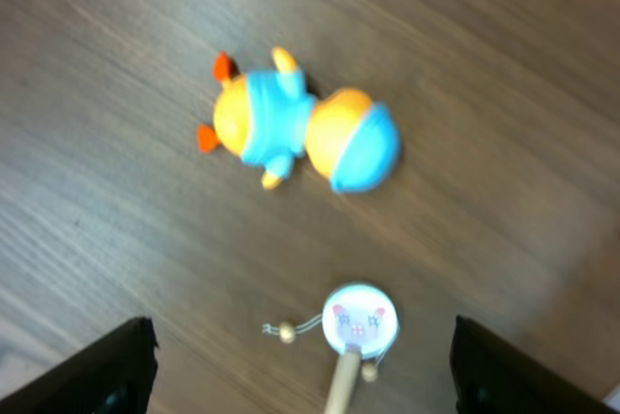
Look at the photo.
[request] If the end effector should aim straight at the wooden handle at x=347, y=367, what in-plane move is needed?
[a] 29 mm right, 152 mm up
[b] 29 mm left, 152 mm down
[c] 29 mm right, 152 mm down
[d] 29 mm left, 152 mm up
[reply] c
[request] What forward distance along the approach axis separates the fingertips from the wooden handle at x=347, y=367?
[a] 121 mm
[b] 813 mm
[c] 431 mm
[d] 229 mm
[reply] a
